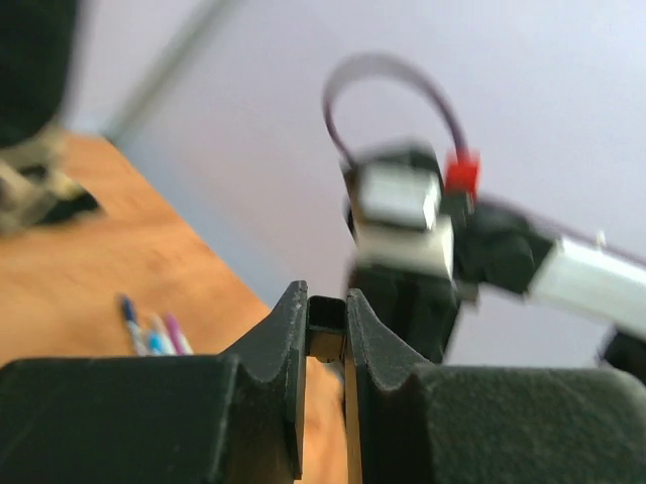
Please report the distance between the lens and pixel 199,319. Approximately 54.2 centimeters
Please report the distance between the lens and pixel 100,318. Approximately 41.6 centimeters
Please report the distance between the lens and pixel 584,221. Approximately 66.9 centimeters
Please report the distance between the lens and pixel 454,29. Approximately 65.7 centimeters
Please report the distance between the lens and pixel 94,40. Approximately 58.0 centimeters
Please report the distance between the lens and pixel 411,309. Approximately 22.4 centimeters
